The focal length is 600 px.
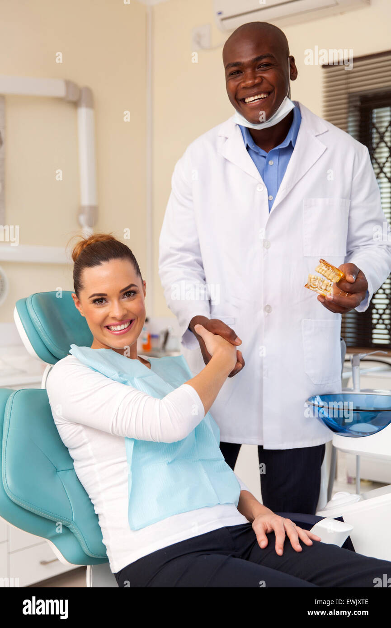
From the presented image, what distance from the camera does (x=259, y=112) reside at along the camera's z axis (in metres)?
1.44

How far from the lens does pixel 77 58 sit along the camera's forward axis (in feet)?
10.3

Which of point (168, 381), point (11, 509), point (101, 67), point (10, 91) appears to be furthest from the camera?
point (101, 67)

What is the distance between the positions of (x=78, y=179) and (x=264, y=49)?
192cm

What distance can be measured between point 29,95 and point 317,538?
249 cm

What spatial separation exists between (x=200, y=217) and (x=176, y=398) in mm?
608

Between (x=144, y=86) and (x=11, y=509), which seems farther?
(x=144, y=86)

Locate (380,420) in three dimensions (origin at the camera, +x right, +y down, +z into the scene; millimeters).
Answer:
(372, 215, 1214)

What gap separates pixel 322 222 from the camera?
149cm

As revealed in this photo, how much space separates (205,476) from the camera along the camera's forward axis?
1.18 metres

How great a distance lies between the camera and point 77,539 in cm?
116

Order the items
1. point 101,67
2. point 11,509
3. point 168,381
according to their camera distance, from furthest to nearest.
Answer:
point 101,67 → point 168,381 → point 11,509

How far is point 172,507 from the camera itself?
109cm

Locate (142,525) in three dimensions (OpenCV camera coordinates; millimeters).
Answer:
(-94, 374, 1065)

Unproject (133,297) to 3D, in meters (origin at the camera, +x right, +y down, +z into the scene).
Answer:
(-0.13, -0.04, 1.30)

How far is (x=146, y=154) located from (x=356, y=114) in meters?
1.27

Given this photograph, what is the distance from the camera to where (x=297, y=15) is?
2.83 meters

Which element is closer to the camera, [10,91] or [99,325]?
[99,325]

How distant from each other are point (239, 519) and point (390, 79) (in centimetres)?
229

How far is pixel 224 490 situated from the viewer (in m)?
1.20

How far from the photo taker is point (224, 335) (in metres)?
1.29

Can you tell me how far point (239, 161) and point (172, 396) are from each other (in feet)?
2.30

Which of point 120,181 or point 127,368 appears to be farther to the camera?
point 120,181
